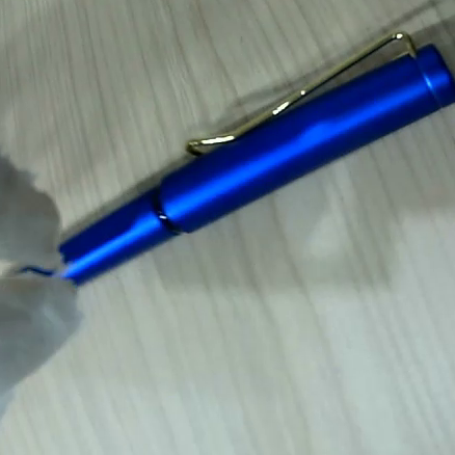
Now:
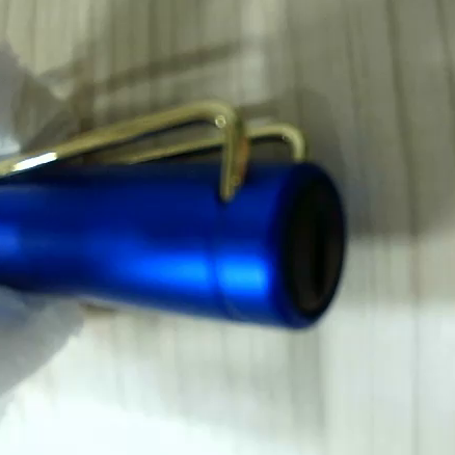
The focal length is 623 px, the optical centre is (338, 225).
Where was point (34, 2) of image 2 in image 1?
[203, 110]
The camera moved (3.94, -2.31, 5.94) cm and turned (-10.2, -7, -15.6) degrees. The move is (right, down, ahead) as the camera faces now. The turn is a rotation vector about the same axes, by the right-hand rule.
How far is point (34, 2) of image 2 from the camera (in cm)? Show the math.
Same point in image 1: (203, 110)
Lens distortion: too large to triangulate
Depth ~ 7.0 cm
